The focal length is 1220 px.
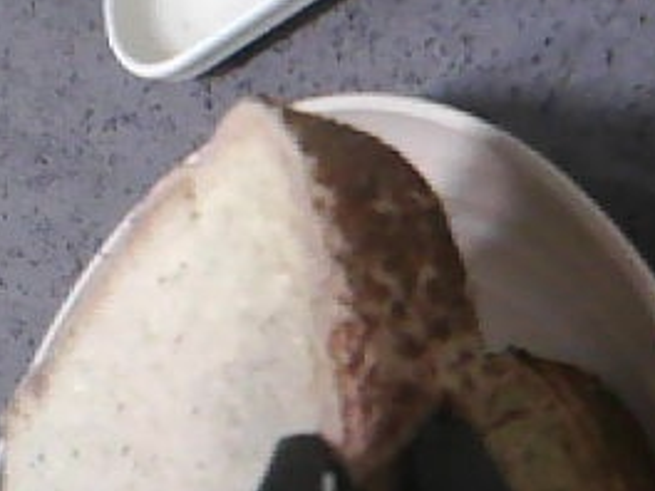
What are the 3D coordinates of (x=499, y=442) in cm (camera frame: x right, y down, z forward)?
(2.0, 2.2, 14.0)

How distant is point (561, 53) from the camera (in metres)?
0.216

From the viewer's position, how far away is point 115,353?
0.175m

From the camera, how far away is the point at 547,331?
188 millimetres

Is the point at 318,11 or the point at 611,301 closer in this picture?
the point at 611,301

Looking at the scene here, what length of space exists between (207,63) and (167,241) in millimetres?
127

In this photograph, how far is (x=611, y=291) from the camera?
0.164 m

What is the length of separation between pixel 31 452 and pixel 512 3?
118 millimetres

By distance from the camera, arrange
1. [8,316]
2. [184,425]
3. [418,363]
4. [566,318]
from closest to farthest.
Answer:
[418,363], [184,425], [566,318], [8,316]

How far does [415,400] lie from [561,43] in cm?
12.0

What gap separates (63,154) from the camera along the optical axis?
0.349m

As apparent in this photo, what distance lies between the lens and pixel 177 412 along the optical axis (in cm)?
15.9

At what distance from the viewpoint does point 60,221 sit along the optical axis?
0.339 metres

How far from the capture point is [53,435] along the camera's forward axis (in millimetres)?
189

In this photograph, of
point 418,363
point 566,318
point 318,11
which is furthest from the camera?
point 318,11

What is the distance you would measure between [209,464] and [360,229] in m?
0.042

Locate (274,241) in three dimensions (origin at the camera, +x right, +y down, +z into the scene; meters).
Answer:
(-0.006, 0.000, 0.143)

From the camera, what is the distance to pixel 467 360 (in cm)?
12.0

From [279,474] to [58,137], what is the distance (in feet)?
0.866

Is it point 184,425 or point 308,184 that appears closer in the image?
point 308,184

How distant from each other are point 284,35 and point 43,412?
12.2cm

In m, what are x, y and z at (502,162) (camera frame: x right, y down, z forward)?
(0.026, -0.012, 0.181)

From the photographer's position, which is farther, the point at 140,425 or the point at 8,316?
the point at 8,316
